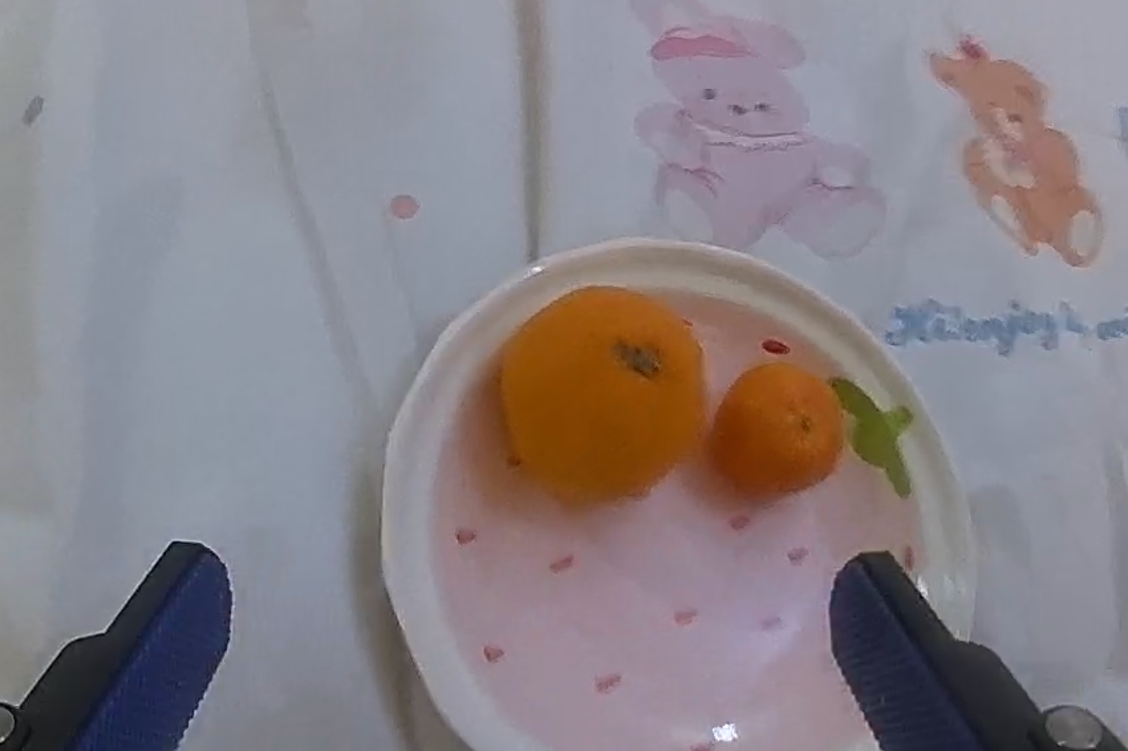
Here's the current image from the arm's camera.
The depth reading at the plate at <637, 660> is 23.6 cm.
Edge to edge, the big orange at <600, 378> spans 5.9 cm.
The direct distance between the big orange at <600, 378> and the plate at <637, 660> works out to 8.9 cm.
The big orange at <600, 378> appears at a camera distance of 22.8 cm.
